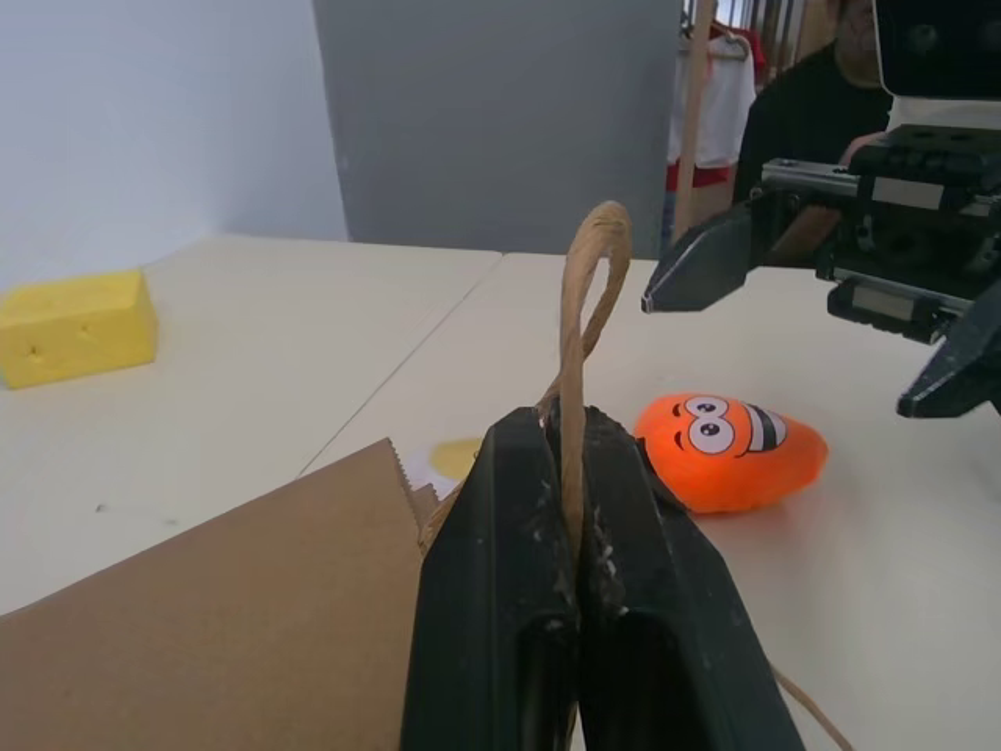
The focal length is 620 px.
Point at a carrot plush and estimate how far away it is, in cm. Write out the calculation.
Position in the image: (731, 451)
Opposite edges: (730, 399), (730, 512)
Apparent size = 512 - 399 = 113 px
Actual size ≈ 5.4 cm
Distance from the camera = focal length × actual size / apparent size = 620 × 5.4 / 113 = 29.6 cm
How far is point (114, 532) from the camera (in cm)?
31.4
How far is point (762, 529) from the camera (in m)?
0.300
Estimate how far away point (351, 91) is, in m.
0.927
